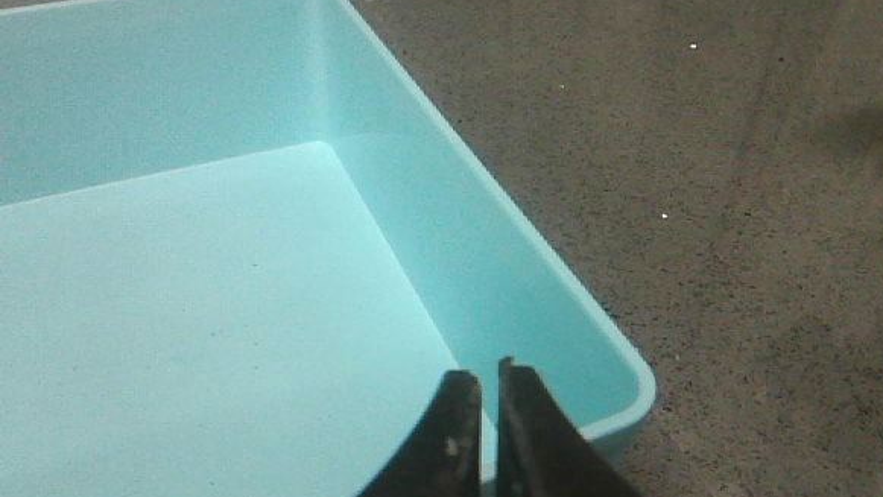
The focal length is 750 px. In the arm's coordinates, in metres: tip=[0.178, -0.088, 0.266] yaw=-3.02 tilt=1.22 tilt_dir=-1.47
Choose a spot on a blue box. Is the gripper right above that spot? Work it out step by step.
Blue box: at (254, 242)
Going straight down, the gripper lands: below the image
Error right in the image ≈ -0.102 m
Error up in the image ≈ 0.219 m
Image right, in the arm's axes = (cos(yaw), sin(yaw)) = (cos(-3.02), sin(-3.02)) = (-0.993, -0.121)
Image up, in the arm's axes = (-sin(yaw), cos(yaw)) = (0.121, -0.993)
Move = error right × image right + error up × image up = -0.102 × (-0.993, -0.121) + 0.219 × (0.121, -0.993) = (0.128, -0.205) m
Goal = tip + move = (0.178, -0.088) + (0.128, -0.205) = (0.306, -0.293) m
Distance to move = √(0.128² + (-0.205)²) = 0.242 m
Lined up (within 0.02 m)? 0.242 ≥ 0.02, so no
